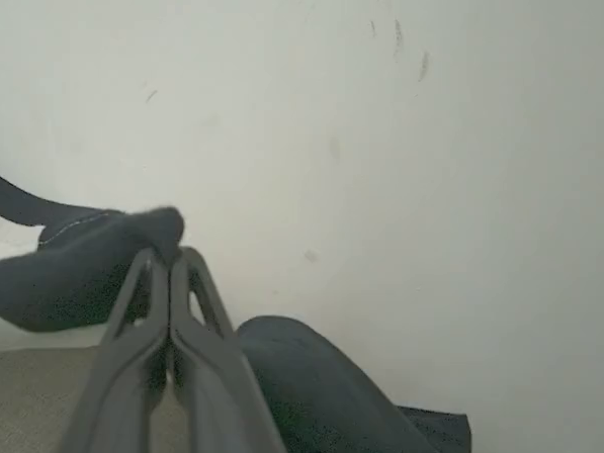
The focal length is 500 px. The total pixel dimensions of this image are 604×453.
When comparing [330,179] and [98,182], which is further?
[98,182]

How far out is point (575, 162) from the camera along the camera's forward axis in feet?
0.959

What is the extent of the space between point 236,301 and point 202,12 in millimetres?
236

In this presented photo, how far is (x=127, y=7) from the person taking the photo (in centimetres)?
32.7

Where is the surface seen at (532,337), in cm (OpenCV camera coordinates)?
(13.7, 6.7, 35.2)

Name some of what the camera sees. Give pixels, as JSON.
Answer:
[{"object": "black sleeve", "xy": [336, 413]}]

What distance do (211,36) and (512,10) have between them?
0.548 feet

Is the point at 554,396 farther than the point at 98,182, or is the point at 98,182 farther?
the point at 98,182

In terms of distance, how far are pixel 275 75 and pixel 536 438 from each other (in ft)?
0.991

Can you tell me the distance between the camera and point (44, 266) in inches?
4.92

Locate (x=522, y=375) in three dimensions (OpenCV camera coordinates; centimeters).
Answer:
(13.7, 9.5, 36.9)

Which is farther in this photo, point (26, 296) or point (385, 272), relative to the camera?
point (385, 272)

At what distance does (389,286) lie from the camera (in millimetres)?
370

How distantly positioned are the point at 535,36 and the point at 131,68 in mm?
251

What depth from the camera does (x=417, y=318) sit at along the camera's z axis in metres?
0.375

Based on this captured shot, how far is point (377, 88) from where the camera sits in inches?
11.95

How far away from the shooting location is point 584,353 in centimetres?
34.6

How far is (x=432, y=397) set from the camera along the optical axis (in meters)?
0.405
